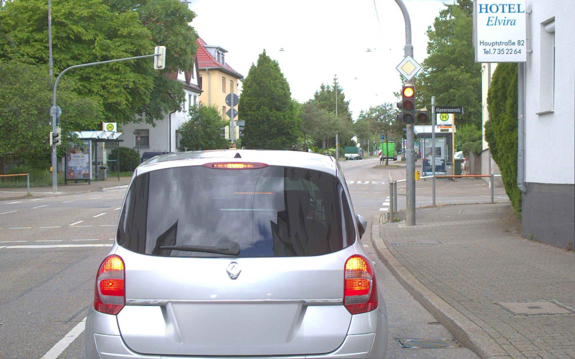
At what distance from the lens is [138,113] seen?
66358 millimetres

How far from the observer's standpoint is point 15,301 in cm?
1092

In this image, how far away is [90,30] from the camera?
6213 centimetres

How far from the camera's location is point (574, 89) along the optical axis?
585 inches

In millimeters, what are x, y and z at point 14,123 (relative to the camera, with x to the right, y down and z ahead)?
(-13071, -2533, 49537)

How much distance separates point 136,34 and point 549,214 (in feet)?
168

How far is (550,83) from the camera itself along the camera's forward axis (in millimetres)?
16143

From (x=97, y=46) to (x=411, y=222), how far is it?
43.9 m

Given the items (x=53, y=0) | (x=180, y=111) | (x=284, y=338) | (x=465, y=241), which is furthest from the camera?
(x=180, y=111)

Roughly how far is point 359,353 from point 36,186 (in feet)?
153

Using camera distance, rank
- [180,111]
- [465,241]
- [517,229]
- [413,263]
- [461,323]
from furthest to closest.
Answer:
1. [180,111]
2. [517,229]
3. [465,241]
4. [413,263]
5. [461,323]

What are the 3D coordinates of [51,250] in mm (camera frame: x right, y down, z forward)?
(-3952, 1247, 17295)

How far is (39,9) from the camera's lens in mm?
63089

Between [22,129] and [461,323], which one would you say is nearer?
[461,323]

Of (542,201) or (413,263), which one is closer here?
(413,263)

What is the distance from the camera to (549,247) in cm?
1583

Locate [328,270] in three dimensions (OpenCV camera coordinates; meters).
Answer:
(0.22, 0.49, 5.31)

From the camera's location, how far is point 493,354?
7824mm

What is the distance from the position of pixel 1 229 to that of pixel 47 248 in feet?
19.4

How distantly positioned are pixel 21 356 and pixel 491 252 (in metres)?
8.88

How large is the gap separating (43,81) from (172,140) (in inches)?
1097

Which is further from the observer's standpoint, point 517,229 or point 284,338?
point 517,229

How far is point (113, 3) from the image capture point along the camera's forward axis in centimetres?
6701
